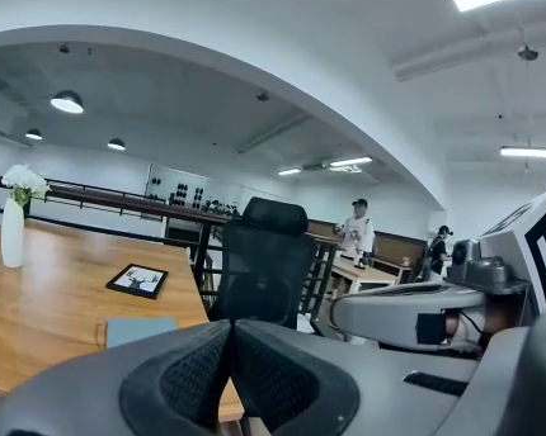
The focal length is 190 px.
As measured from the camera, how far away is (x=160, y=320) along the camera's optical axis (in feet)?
1.178

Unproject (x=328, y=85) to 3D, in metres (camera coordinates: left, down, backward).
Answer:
(-0.571, -1.262, -1.681)

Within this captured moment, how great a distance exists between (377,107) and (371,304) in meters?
2.732

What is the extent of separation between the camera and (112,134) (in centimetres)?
414.8

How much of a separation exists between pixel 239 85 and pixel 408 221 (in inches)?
202.85

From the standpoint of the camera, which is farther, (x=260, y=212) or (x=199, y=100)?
(x=199, y=100)

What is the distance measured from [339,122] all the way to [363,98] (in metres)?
0.526

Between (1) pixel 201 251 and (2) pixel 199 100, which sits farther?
(2) pixel 199 100

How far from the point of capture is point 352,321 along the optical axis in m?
0.125

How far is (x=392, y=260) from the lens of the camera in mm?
4879

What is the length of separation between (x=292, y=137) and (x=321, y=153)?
1108mm

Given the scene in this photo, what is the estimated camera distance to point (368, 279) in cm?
184.6

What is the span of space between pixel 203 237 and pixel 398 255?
17.339ft

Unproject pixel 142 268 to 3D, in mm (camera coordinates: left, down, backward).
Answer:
(480, 187, -594)

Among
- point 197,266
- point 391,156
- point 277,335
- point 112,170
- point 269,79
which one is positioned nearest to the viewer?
point 277,335

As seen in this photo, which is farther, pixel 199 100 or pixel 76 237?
pixel 199 100

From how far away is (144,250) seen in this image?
81.0 centimetres

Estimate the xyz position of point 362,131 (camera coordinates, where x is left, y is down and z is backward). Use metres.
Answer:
(-0.971, -0.917, -1.951)

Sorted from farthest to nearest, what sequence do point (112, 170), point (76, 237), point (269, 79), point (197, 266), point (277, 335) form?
point (112, 170) → point (269, 79) → point (197, 266) → point (76, 237) → point (277, 335)

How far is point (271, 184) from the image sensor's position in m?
6.658

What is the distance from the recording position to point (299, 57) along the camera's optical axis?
1.500 m

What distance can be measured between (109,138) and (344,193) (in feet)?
24.070

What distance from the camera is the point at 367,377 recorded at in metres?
0.051
